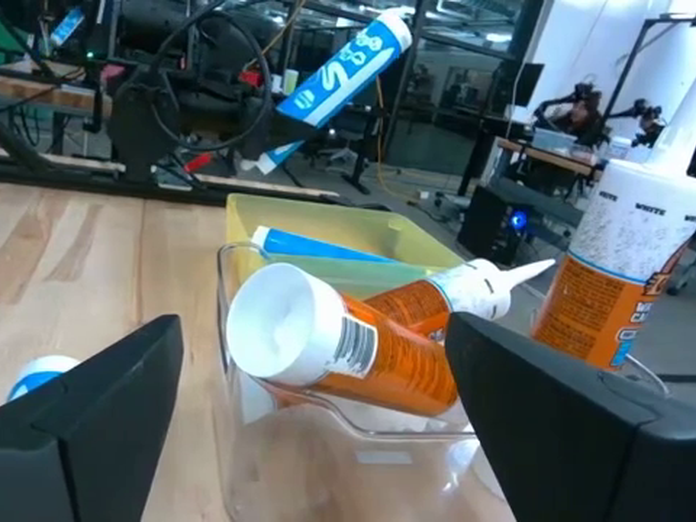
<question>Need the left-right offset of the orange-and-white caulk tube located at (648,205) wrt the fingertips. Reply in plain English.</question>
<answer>The lateral shift required before the jaws line up with the orange-and-white caulk tube located at (648,205) is 170 millimeters to the right.</answer>
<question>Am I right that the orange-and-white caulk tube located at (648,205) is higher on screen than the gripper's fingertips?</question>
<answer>Yes.</answer>
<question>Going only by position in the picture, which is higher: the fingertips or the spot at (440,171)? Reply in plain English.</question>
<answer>The spot at (440,171) is higher in the picture.</answer>
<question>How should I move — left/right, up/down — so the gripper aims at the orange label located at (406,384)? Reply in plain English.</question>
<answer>Centering the claw on the orange label located at (406,384) means moving it 50 millimeters to the right and 82 millimeters down.</answer>
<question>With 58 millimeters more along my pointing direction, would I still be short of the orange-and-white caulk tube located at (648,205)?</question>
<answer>Yes.</answer>
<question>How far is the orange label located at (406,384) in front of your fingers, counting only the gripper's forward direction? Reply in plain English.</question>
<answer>In the gripper's forward direction, the gap from the tips to the orange label located at (406,384) measures 94 millimeters.</answer>
